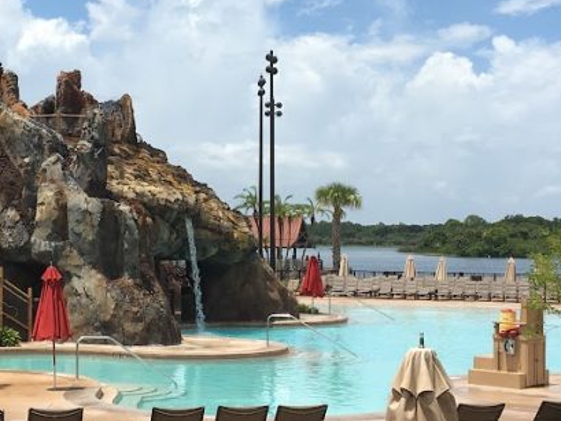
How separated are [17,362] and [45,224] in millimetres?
4951

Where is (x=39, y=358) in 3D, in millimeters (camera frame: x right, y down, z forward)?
(-6241, 3837, 22796)

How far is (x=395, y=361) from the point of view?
24.3 metres

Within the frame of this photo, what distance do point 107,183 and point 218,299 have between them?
8.04 m

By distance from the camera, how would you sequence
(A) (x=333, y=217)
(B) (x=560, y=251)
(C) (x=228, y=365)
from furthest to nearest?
1. (A) (x=333, y=217)
2. (C) (x=228, y=365)
3. (B) (x=560, y=251)

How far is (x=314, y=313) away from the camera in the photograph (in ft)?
116

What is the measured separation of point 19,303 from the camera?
25.5 metres

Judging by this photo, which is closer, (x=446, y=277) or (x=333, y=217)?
(x=446, y=277)

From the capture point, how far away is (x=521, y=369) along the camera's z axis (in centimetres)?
1703

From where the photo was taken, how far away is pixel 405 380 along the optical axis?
6137 millimetres

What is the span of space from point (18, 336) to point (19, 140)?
633 cm

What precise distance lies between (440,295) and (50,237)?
24979mm

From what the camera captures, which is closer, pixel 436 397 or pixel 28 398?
pixel 436 397

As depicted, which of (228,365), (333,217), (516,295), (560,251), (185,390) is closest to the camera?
(560,251)

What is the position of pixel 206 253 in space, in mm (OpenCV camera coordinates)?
(-2688, 1541, 32318)

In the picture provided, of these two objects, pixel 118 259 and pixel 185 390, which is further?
pixel 118 259

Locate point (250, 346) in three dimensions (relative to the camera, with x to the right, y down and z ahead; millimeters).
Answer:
(-844, 3756, 24809)

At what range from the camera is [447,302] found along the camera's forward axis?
43869mm

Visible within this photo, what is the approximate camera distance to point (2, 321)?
24472 millimetres

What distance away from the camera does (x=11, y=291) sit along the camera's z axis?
82.6 ft

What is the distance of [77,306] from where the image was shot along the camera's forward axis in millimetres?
25076

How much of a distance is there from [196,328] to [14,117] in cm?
1024

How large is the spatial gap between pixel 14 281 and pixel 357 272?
110ft
